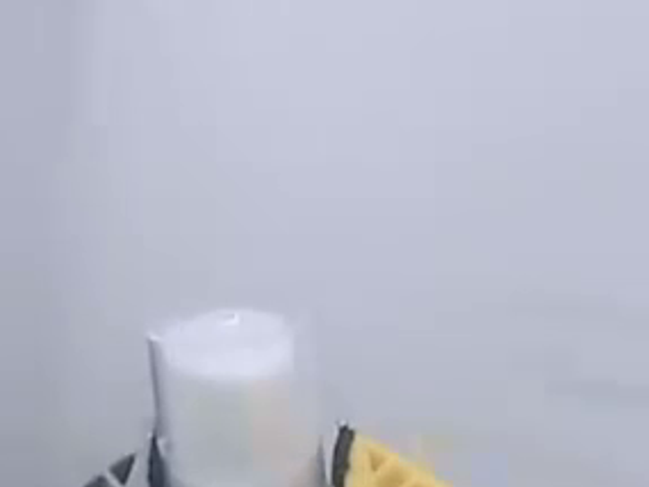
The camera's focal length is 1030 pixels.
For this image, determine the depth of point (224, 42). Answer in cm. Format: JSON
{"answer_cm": 79.0}
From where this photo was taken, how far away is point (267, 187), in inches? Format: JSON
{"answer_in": 29.6}
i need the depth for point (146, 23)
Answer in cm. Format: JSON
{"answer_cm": 86.6}
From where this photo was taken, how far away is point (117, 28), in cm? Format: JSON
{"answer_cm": 89.8}
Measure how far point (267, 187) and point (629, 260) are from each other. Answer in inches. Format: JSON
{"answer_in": 11.8}
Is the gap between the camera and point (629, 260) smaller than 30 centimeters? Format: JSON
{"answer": false}
